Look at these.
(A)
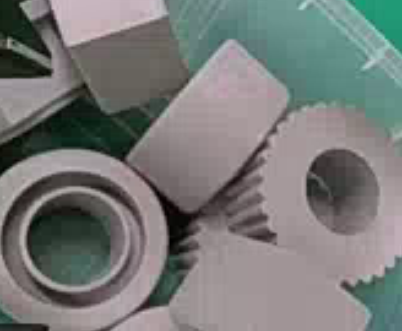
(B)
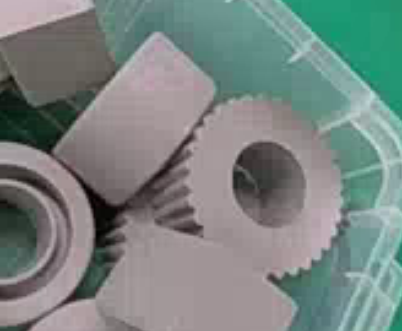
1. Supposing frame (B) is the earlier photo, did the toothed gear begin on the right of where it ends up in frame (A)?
no
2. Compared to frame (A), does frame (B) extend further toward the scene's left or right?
right
